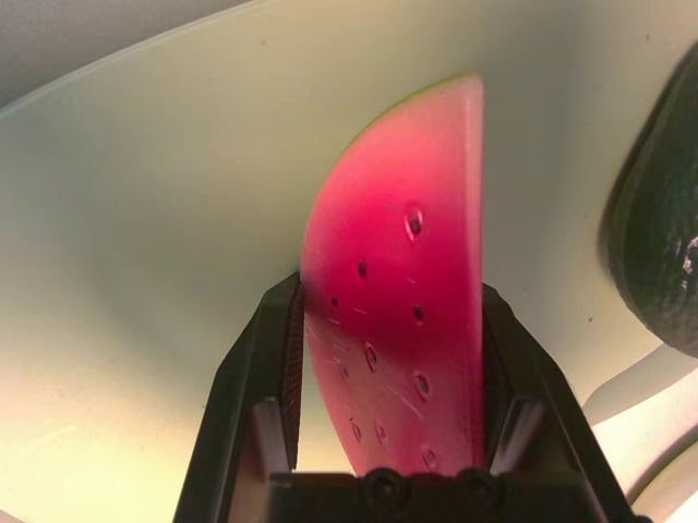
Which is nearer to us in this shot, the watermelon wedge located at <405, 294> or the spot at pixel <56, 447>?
watermelon wedge located at <405, 294>
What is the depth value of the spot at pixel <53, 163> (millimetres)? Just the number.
94
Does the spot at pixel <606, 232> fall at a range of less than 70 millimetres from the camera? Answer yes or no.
No.
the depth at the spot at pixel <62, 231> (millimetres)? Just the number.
101
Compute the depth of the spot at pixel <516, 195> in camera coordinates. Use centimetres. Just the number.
12
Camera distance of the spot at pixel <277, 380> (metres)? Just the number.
0.08
